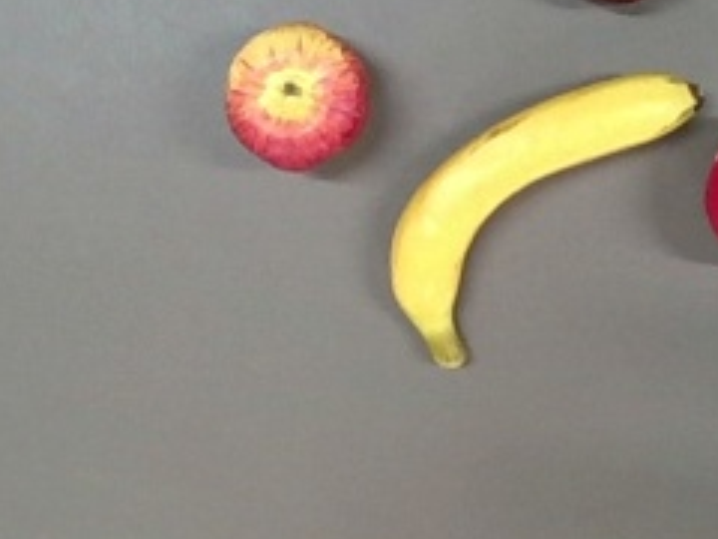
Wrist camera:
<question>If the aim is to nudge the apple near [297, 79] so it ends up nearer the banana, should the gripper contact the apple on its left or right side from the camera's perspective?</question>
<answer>left</answer>
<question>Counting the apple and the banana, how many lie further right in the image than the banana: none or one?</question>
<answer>none</answer>
